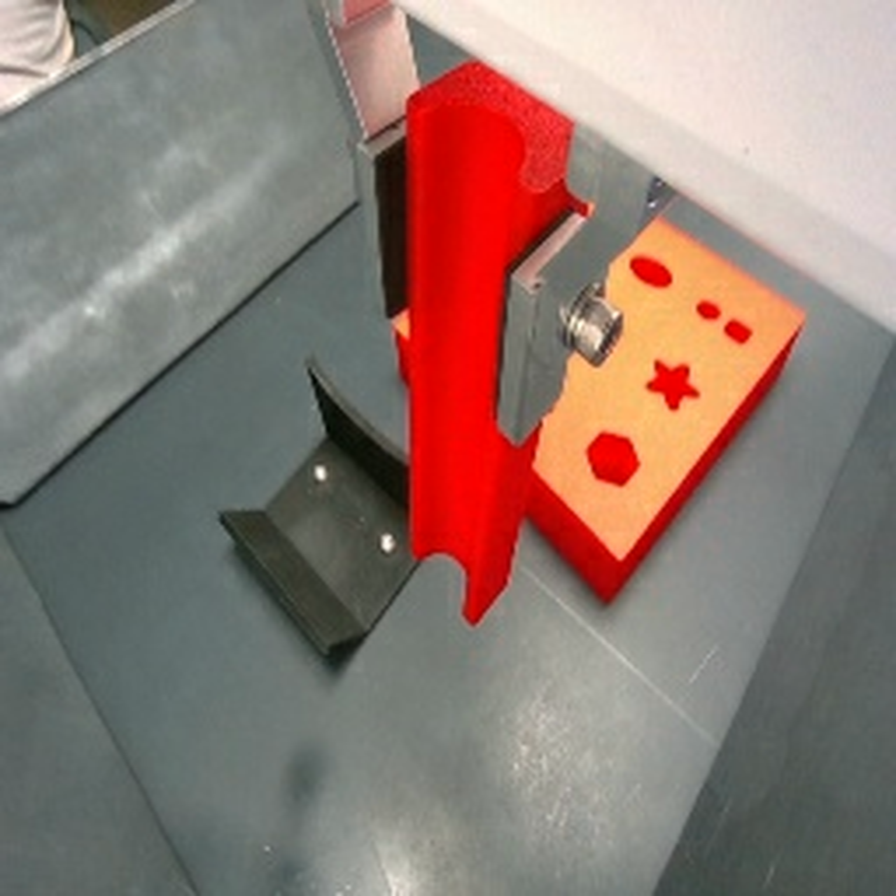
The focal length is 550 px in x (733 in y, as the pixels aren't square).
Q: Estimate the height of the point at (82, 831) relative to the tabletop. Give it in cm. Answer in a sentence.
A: Measured up from the tabletop, the point at (82, 831) is at 3.6 centimetres.
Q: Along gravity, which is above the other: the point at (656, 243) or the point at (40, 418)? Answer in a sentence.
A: Of the point at (656, 243) and the point at (40, 418), the point at (656, 243) is higher.
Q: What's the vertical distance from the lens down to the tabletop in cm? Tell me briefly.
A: The lens's height over the tabletop is 36.2 centimetres.
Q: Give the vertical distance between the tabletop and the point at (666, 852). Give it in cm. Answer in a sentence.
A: Measured up from the tabletop, the point at (666, 852) is at 0.0 centimetres.
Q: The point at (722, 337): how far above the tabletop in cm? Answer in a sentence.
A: Relative to the tabletop, the height of the point at (722, 337) is 5.1 centimetres.
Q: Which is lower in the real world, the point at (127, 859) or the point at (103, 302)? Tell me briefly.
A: The one that's lower is the point at (127, 859).
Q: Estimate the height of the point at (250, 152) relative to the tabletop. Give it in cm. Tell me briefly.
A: The point at (250, 152) is 6.6 centimetres above the tabletop.
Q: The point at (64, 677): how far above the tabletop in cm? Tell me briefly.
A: The point at (64, 677) is 1.5 centimetres above the tabletop.
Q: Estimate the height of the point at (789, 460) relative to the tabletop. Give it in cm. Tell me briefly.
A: The point at (789, 460) is 0.0 centimetres above the tabletop.
